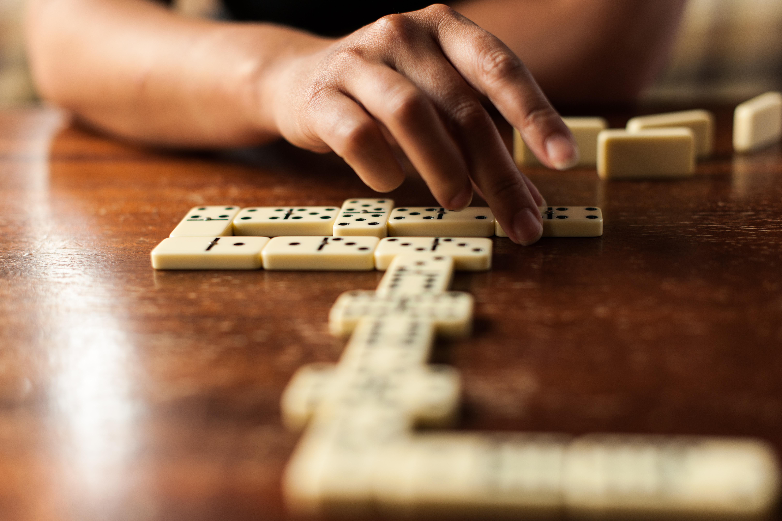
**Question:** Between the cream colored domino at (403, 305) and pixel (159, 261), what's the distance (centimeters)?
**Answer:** 11.8

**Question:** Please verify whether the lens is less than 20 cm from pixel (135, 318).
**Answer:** no

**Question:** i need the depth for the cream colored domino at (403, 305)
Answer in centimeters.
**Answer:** 38.4

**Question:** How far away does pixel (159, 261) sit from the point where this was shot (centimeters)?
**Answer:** 44.8

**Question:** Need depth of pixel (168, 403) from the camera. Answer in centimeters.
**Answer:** 34.4

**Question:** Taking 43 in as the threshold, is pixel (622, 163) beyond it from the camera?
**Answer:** no

